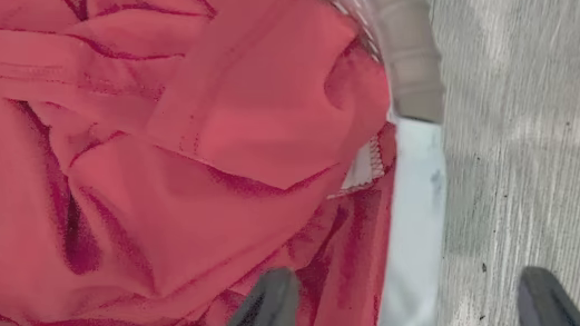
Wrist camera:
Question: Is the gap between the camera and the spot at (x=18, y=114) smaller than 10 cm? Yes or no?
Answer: no

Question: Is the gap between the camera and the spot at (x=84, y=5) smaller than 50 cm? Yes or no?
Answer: yes

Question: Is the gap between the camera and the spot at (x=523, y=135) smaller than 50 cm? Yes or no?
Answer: yes

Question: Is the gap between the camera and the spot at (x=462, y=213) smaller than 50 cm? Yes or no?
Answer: yes

